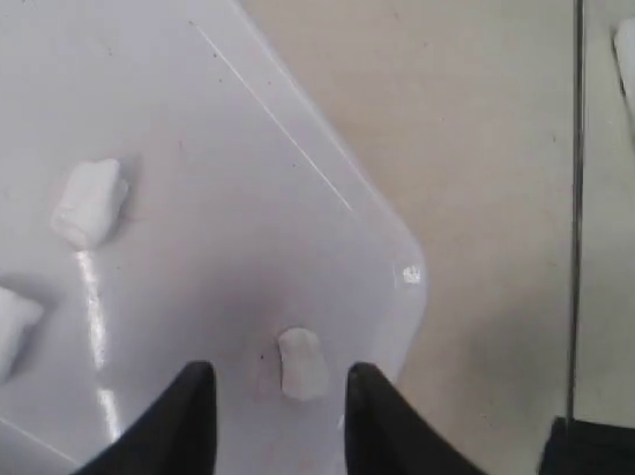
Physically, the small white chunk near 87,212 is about 3cm in length.
